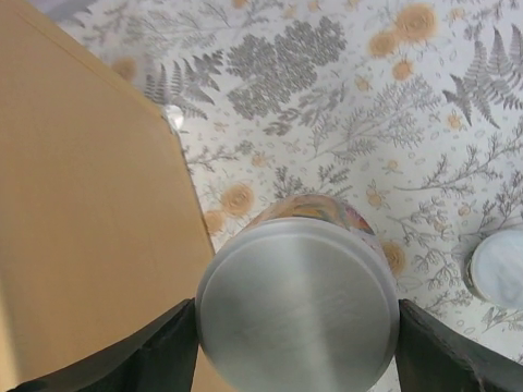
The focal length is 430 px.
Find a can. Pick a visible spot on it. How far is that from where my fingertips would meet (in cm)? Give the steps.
Where the fingertips would meet: pixel (296, 304), depth ≈ 14.9 cm
Can: pixel (298, 315), depth ≈ 13.2 cm
Ahead = object depth - fingertip depth = 13.2 - 14.9 = -1.7 cm
Right of the fingertips ≈ 0.1 cm
Down from the fingertips ≈ 0.1 cm
Distance = sqrt(ahead^2 + right^2 + down^2) = sqrt((-1.7)^2 + 0.1^2 + 0.1^2) = 1.7 cm
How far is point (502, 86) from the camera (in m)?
0.444
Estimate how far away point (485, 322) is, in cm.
42.9
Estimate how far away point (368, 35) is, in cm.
48.0
